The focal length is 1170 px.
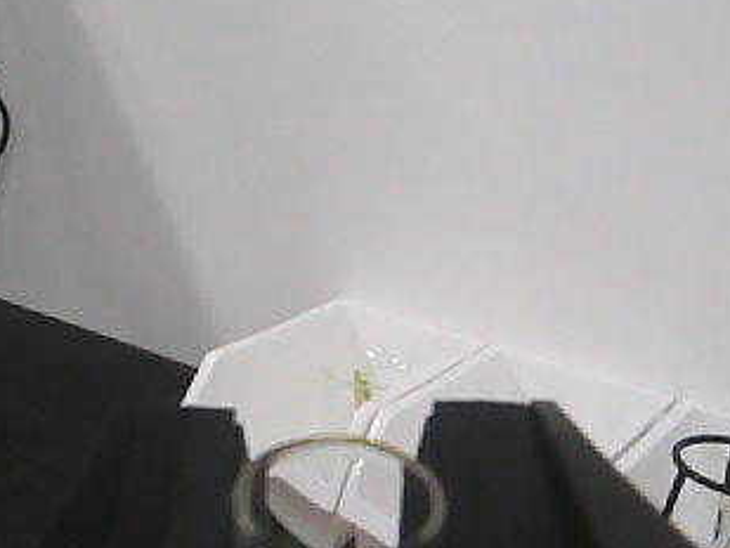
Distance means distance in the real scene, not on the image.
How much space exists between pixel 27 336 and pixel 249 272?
0.876ft

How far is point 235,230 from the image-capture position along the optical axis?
3.653 ft

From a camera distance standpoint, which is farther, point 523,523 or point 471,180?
point 471,180

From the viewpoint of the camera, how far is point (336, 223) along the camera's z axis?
1048 mm

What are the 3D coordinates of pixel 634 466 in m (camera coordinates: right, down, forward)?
(0.176, 0.125, 0.792)

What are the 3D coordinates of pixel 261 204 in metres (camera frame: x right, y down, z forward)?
(-0.097, -0.065, 1.090)

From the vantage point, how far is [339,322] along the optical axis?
3.410 feet

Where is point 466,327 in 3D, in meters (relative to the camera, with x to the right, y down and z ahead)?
(0.085, 0.044, 0.999)

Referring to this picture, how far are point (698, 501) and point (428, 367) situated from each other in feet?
0.910

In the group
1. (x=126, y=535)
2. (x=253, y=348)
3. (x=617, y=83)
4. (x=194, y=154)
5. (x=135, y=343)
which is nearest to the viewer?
(x=126, y=535)

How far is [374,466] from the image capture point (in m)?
0.109

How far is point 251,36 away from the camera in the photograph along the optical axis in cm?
105.6

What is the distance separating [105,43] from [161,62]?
0.251ft

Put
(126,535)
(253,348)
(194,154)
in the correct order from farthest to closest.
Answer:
1. (194,154)
2. (253,348)
3. (126,535)

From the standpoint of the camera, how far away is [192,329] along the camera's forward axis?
1170 millimetres

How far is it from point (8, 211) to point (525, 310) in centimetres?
61.8

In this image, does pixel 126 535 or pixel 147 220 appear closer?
pixel 126 535

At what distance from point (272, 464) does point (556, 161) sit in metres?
0.832

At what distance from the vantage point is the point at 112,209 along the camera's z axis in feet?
3.916

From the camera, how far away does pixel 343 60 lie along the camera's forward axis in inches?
39.64

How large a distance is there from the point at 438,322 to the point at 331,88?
0.735 ft

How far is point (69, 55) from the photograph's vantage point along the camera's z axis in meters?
1.182

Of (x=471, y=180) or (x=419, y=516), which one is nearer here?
(x=419, y=516)
